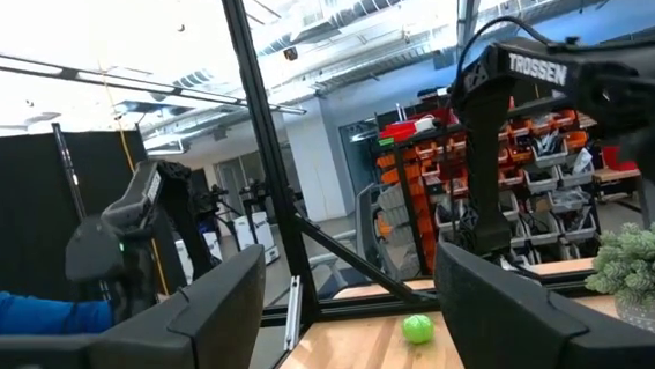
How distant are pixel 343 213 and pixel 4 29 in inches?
155.68

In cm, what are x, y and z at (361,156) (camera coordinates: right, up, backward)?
(44.9, 37.5, -515.1)

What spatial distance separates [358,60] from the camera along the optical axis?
192.63 inches

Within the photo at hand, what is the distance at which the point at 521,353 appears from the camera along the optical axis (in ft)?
0.222

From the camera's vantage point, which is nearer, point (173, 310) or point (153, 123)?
point (173, 310)

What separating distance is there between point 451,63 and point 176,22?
3386mm

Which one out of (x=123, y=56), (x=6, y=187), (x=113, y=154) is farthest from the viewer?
(x=123, y=56)

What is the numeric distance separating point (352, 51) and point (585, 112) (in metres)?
4.660

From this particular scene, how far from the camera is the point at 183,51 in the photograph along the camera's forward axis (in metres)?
3.923

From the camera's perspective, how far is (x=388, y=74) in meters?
5.094

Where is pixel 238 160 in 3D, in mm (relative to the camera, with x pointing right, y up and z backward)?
(-1179, 319, -4920)

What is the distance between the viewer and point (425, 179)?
2434mm

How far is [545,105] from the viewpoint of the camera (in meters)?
2.018

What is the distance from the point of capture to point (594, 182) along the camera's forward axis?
6.457 feet

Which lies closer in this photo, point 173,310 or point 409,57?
point 173,310

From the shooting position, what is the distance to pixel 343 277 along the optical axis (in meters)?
2.246

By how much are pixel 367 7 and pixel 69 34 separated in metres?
2.713

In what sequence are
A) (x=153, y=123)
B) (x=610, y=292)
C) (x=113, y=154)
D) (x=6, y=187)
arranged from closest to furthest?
(x=610, y=292)
(x=6, y=187)
(x=113, y=154)
(x=153, y=123)

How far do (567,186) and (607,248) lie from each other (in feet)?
5.589

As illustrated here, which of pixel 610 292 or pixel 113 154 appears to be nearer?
pixel 610 292

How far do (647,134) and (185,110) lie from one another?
204.33 inches

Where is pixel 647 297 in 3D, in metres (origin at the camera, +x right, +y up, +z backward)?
(0.362, -0.128, -0.433)

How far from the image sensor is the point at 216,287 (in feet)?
0.245
